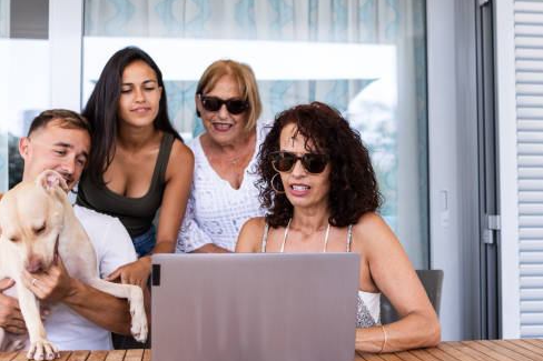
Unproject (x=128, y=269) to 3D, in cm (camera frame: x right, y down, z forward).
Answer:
(-48, 30, 212)

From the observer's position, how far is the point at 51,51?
9.36 feet

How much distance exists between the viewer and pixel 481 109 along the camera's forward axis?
2.89 meters

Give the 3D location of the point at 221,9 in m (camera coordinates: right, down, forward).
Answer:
(-0.24, -0.82, 2.99)

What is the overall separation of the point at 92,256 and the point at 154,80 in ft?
2.41

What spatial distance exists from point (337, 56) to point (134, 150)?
3.76 ft

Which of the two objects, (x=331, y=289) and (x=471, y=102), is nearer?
(x=331, y=289)

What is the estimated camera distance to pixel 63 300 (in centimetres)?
200

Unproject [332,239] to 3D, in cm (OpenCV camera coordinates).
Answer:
(20, 19, 205)

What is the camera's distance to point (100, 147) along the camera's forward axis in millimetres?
2379

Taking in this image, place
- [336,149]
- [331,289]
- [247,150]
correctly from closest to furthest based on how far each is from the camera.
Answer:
[331,289] → [336,149] → [247,150]

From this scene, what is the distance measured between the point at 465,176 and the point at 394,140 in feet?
1.26

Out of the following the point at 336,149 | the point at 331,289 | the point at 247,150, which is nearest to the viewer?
the point at 331,289

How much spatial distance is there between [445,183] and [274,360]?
197cm

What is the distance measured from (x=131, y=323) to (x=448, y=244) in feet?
5.44

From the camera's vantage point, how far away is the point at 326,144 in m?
2.01

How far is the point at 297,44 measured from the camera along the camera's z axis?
9.92ft

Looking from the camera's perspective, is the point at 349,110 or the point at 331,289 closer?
the point at 331,289

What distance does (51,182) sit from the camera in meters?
1.99

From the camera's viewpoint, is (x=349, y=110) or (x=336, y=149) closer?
(x=336, y=149)

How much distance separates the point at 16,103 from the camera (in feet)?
9.38

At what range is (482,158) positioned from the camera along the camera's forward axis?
2892 millimetres

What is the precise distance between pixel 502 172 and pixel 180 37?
1.60 m
